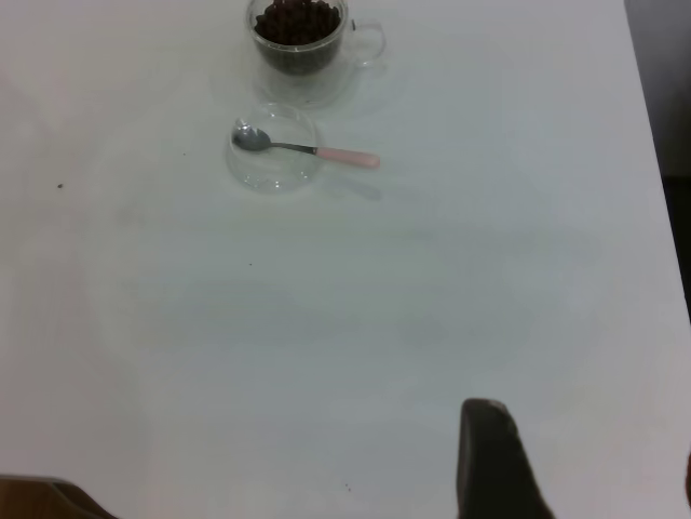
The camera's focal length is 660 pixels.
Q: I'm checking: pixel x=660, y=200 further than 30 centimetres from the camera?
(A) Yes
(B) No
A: A
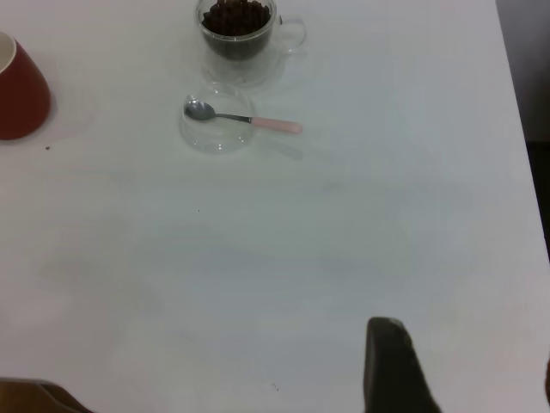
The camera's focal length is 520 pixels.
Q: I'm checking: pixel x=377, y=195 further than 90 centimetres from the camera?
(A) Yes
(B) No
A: B
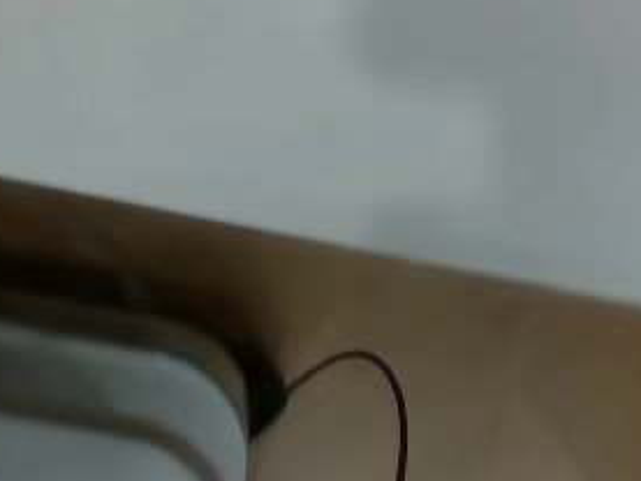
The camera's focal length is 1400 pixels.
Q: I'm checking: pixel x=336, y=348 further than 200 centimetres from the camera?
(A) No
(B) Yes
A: A
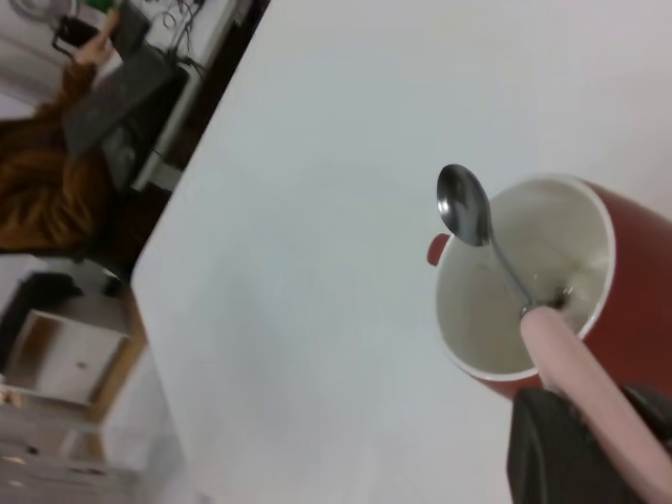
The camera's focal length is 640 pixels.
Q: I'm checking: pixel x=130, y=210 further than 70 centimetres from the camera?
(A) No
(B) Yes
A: B
